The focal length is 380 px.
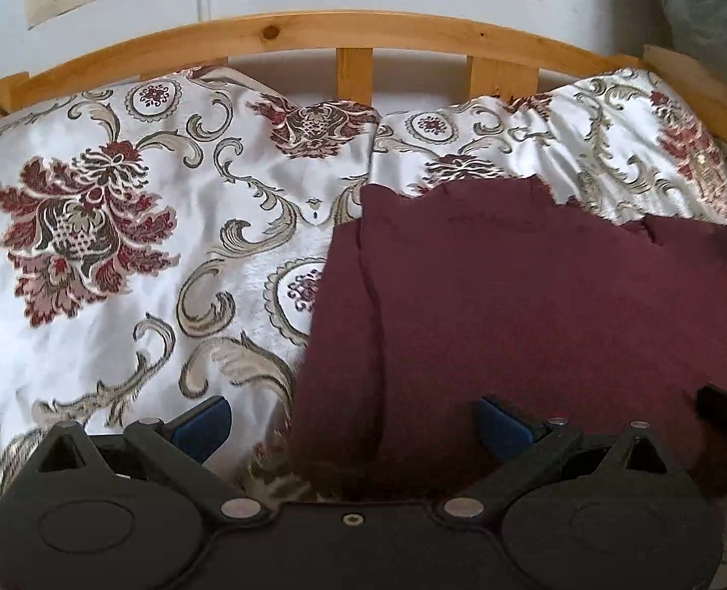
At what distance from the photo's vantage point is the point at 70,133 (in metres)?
0.26

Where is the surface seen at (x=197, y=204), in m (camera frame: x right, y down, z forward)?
(-0.143, -0.079, 0.302)

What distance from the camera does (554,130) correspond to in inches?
15.42

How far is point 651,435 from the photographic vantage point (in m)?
0.07

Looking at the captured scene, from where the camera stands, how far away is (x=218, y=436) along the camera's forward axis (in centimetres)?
12.5

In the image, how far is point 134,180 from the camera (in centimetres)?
28.0

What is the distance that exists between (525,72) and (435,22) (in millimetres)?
163

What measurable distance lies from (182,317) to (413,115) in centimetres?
37.8

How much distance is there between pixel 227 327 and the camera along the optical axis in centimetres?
22.1

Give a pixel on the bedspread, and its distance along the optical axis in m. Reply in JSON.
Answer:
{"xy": [111, 323], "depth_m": 0.208}

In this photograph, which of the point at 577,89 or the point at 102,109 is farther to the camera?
the point at 577,89

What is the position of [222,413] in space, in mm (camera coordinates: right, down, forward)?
(-52, 44, 130)

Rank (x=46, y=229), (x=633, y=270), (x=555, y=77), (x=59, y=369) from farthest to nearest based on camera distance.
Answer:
1. (x=555, y=77)
2. (x=633, y=270)
3. (x=46, y=229)
4. (x=59, y=369)

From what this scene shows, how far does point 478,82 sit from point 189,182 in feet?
1.37

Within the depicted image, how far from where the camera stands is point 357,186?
0.33 metres

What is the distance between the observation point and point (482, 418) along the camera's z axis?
13.5 cm

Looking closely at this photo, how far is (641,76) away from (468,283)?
491mm

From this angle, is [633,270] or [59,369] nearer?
[59,369]
